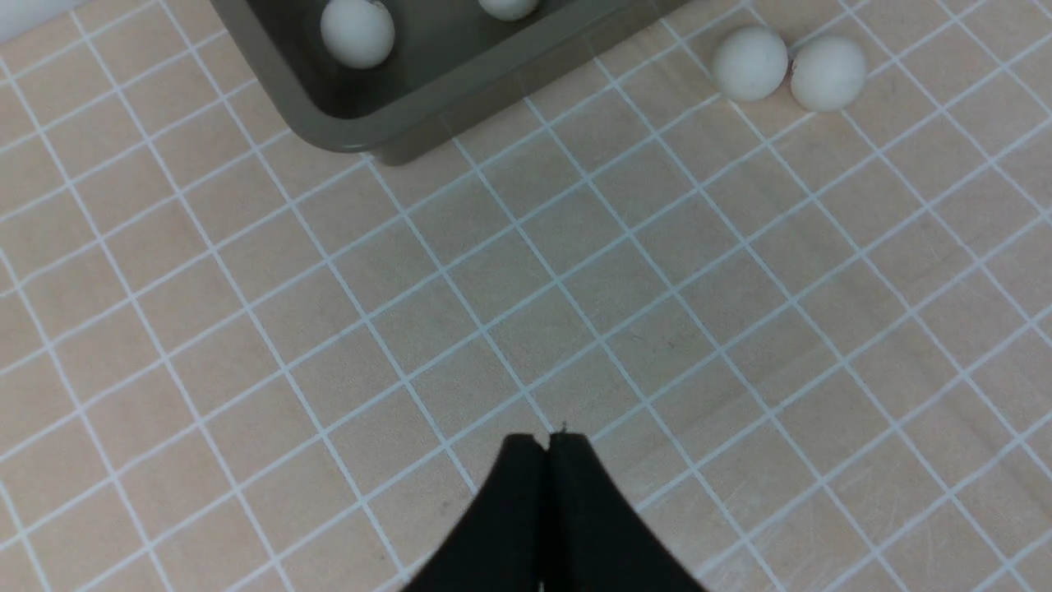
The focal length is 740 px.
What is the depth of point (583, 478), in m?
0.098
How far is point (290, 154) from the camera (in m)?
0.416
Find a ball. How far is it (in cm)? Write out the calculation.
Pixel: (750, 58)
Edge pixels: (712, 63), (787, 63)
Size in the image = 787 - 712 = 75 px
True size ≈ 3.9 cm
Depth = focal length × true size / size in the image = 740 × 3.9 / 75 = 38.5 cm
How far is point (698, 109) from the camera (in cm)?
42.4
